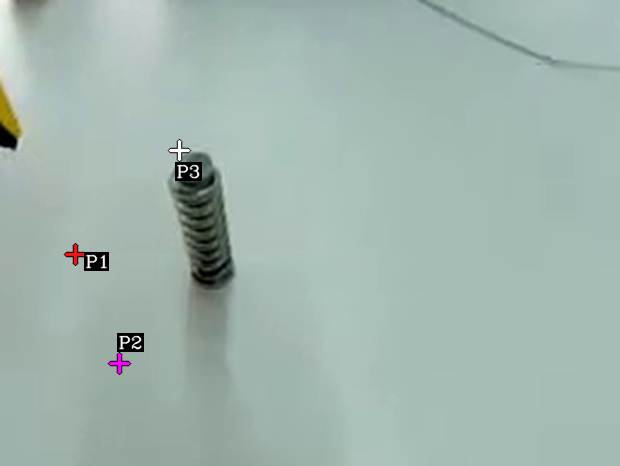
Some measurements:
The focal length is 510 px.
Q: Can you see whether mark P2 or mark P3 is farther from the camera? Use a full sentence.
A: Of mark P2 and mark P3, the one farther from the camera is mark P3.
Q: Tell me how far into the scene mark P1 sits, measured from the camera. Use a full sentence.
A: As far as I can tell, mark P1 is 19.3 centimeters from the camera.
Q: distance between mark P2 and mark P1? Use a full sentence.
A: distance from mark P2 to mark P1 is roughly 5.5 centimeters
